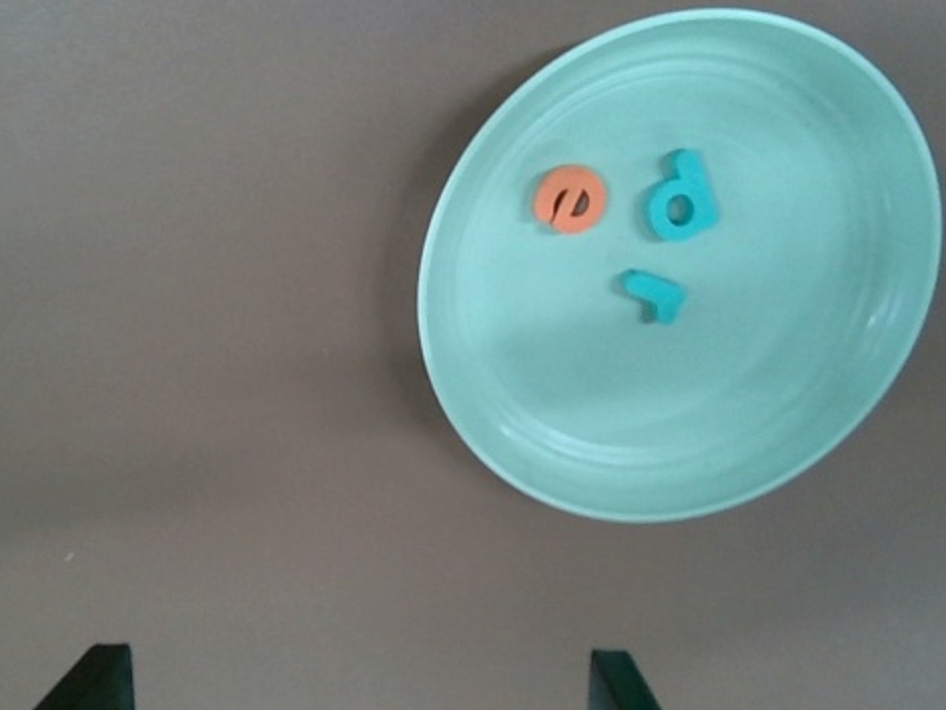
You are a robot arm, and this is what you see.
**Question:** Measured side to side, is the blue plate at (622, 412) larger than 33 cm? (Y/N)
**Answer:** N

